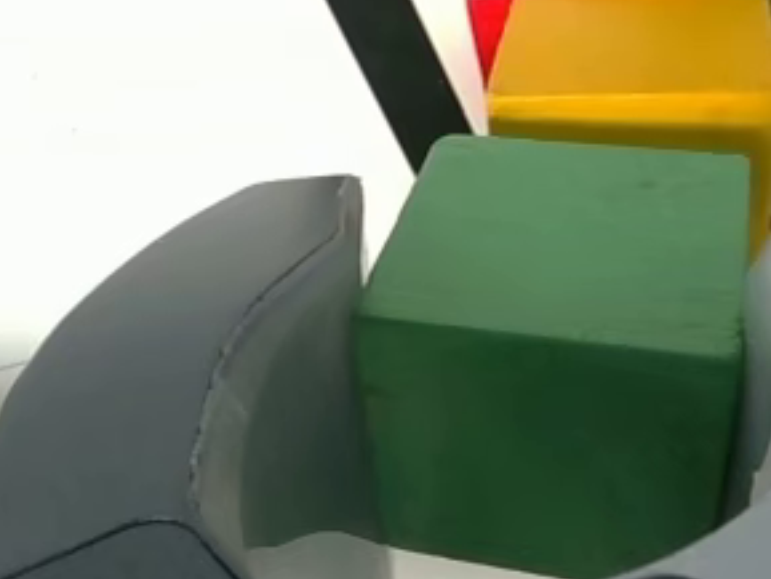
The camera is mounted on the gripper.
> If you counted objects on each side of the photo's vertical midline, which side's count, right or left, would include the yellow cube at x=665, y=68?
(1) left (2) right
(2) right
> Would the green cube at x=550, y=321 have a bigger row number than the yellow cube at x=665, y=68 in an image array where row 0 is the top?
(1) no (2) yes
(2) yes
